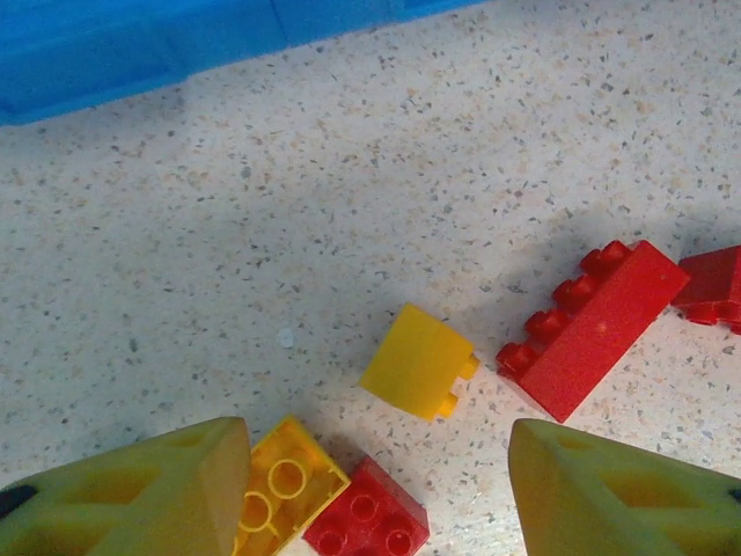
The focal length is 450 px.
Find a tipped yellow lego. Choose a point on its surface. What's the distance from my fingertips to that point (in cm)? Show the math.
Where the fingertips would meet: at (376, 443), depth ≈ 9.3 cm
Tipped yellow lego: at (417, 363), depth ≈ 14.7 cm
Ahead = object depth - fingertip depth = 14.7 - 9.3 = 5.4 cm
Right of the fingertips ≈ 1.4 cm
Down from the fingertips ≈ -0.6 cm
Straight-line distance = sqrt(ahead^2 + right^2 + down^2) = sqrt(5.4^2 + 1.4^2 + (-0.6)^2) = 5.6 cm
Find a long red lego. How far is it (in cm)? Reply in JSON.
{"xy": [589, 327], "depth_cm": 14.3}
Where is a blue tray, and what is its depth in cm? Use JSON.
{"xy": [103, 59], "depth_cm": 15.4}
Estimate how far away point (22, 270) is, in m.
0.192
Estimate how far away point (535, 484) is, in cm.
7.9
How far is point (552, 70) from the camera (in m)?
0.187
